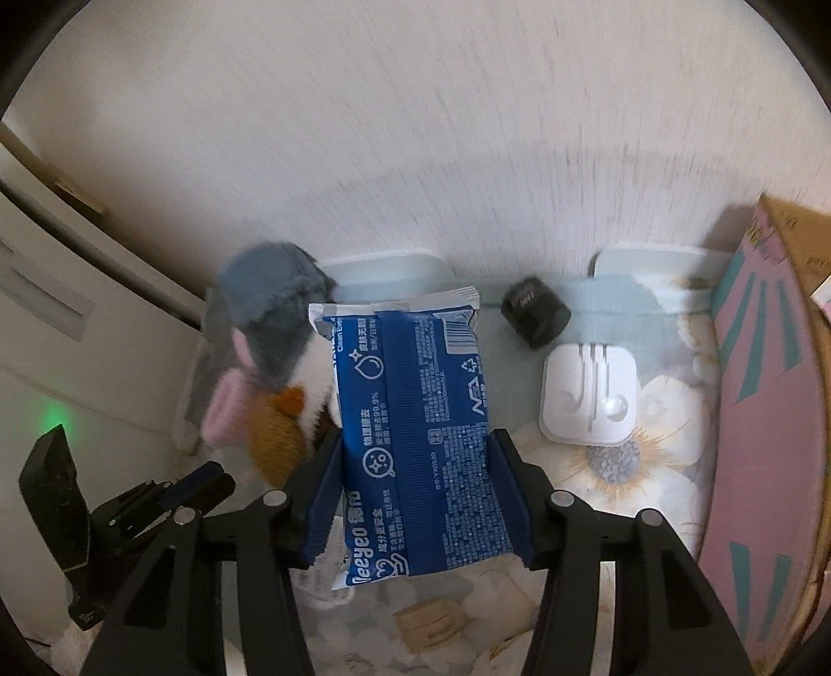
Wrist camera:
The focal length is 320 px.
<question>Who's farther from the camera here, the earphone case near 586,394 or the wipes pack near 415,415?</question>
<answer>the earphone case</answer>
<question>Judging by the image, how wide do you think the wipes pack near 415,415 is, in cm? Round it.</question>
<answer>about 5 centimeters</answer>
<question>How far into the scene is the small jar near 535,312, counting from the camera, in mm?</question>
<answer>about 201 millimeters</answer>
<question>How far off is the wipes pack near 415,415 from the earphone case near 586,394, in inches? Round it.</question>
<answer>about 5 inches</answer>
